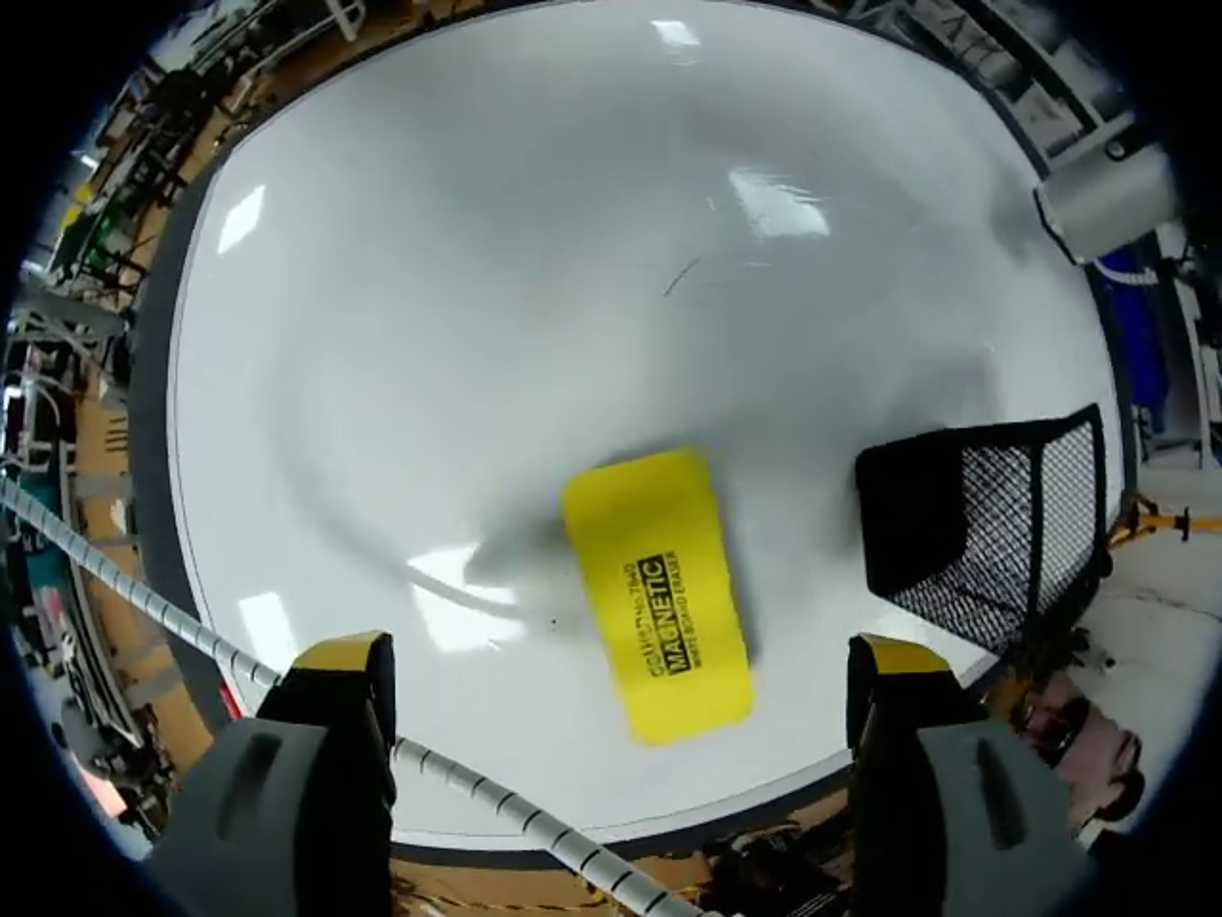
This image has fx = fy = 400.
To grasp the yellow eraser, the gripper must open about 0.048 m.
